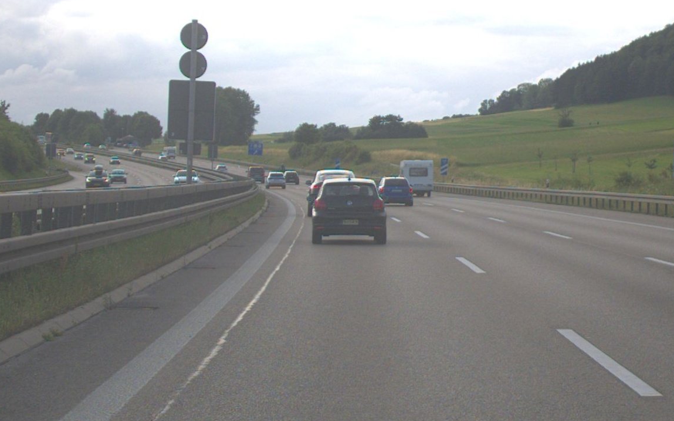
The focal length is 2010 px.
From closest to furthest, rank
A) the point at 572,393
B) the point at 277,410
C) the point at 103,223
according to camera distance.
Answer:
1. the point at 277,410
2. the point at 572,393
3. the point at 103,223

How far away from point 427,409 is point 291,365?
330 cm

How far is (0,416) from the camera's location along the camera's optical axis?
503 inches

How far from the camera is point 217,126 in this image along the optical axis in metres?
54.5

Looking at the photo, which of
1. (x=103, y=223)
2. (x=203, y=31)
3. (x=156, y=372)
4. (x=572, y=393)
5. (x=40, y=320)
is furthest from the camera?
(x=203, y=31)

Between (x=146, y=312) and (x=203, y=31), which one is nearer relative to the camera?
(x=146, y=312)

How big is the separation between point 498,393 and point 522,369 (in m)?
1.82

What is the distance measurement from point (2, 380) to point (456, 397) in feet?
11.1

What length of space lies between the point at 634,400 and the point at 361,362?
3281 millimetres

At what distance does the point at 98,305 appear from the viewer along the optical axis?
21605mm

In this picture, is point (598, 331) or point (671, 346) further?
point (598, 331)

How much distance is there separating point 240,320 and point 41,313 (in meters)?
3.26

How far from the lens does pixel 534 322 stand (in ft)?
68.9

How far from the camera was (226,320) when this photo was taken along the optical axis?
21.2m

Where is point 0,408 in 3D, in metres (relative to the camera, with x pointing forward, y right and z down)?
(13.17, -2.19, 1.28)

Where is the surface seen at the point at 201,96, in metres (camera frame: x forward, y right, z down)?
(54.44, -3.66, -3.07)

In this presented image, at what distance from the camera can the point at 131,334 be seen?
19.3m

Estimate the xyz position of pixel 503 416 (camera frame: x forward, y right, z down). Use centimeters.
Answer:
(1280, 106, 131)

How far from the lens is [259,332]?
19.5 metres

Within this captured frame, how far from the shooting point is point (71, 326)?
19.0 m

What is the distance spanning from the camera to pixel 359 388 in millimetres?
14637

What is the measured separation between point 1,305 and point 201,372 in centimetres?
404

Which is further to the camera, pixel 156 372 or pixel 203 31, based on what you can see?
pixel 203 31
